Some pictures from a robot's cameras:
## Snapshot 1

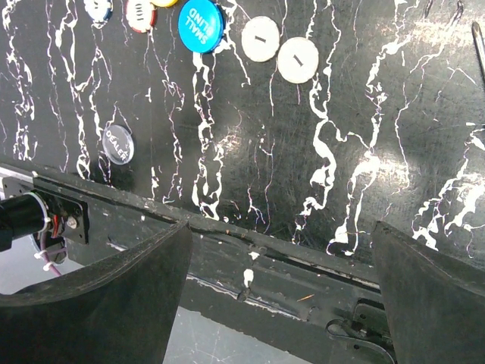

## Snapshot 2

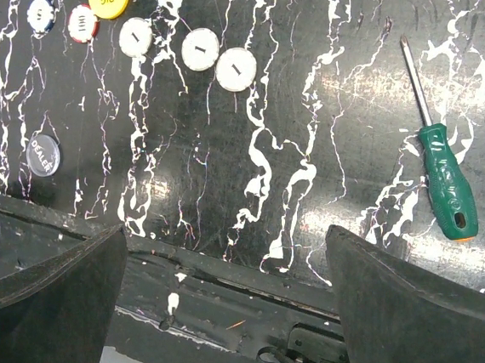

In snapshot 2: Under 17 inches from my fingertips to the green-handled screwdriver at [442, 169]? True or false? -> true
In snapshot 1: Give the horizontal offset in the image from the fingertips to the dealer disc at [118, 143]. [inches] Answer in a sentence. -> I need to move sideways to line up with the dealer disc at [118, 143], and the move is 8.2 inches to the left.
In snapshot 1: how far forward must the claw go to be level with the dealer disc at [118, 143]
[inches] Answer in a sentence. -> The forward offset of the dealer disc at [118, 143] from the gripper's fingertips along the approach axis is 9.1 inches.
